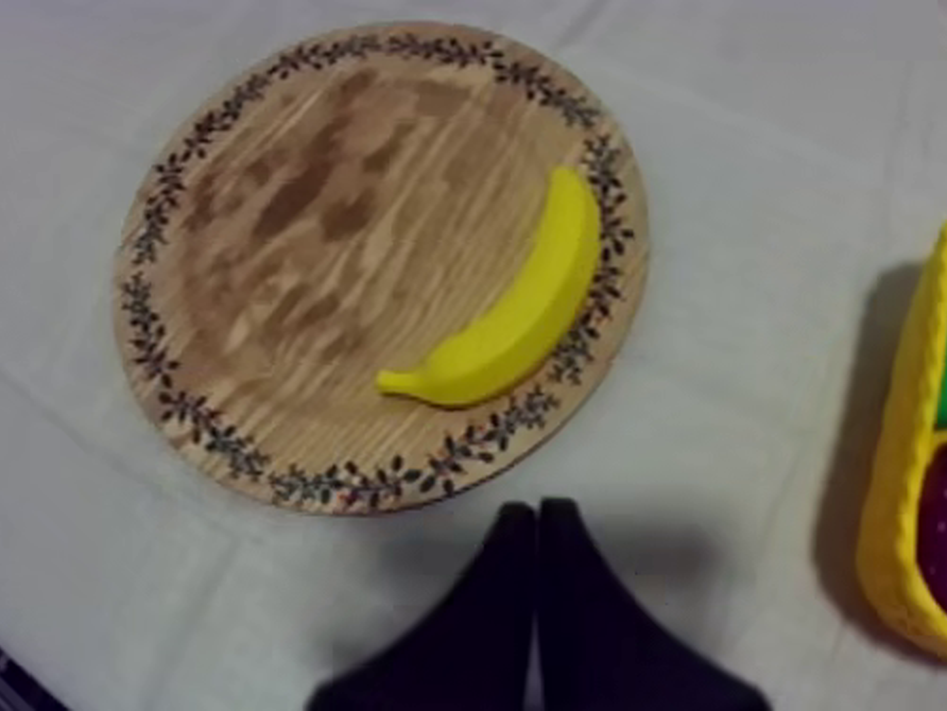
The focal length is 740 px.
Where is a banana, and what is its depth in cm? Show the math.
Position in the image: (518, 307)
Edges: (429, 404), (598, 208)
Span in the image = sqrt((598 - 429)^2 + (404 - 208)^2) = 259 px
Real span: about 12.5 cm
Depth = focal length * real span / span in the image = 740 * 12.5 / 259 = 35.7 cm
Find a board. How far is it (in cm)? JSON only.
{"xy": [314, 244], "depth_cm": 38.4}
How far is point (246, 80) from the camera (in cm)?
41.6
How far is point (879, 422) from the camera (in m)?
0.363
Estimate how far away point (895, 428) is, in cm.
30.0
